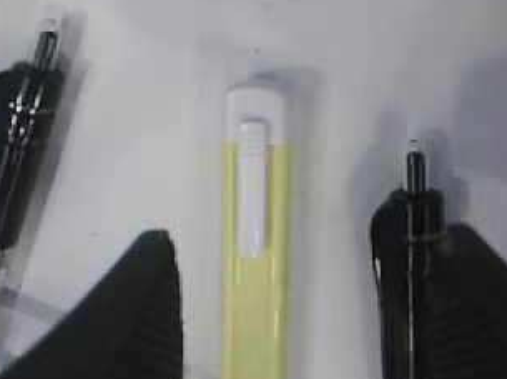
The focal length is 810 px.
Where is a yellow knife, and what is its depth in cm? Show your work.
Pixel: (258, 328)
Edges: (224, 294), (289, 295)
Apparent size = √((289 − 224)² + (295 − 294)²) = 65 px
Real size ≈ 1.4 cm
Depth = focal length × real size ÷ apparent size = 810 × 1.4 ÷ 65 = 17.4 cm
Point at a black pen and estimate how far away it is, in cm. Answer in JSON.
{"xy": [409, 346], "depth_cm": 17.8}
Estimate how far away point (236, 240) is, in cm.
17.6
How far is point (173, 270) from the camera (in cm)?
11.1
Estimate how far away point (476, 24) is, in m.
0.173
